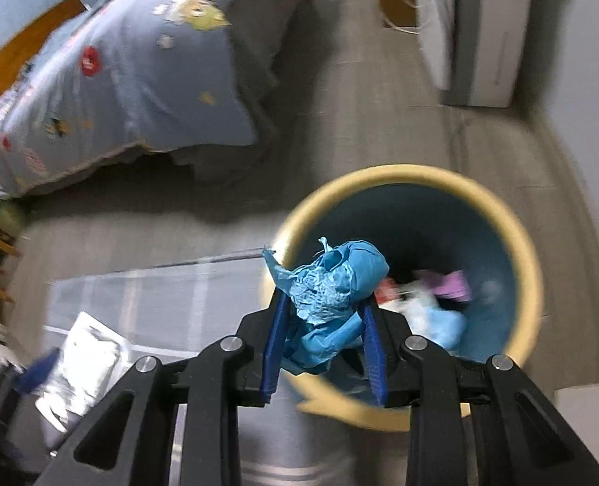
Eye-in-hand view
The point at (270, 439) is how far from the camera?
About 0.22 m
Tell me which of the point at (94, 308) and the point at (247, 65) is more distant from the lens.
The point at (247, 65)
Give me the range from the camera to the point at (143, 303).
About 0.33 m
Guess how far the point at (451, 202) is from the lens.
About 0.27 m
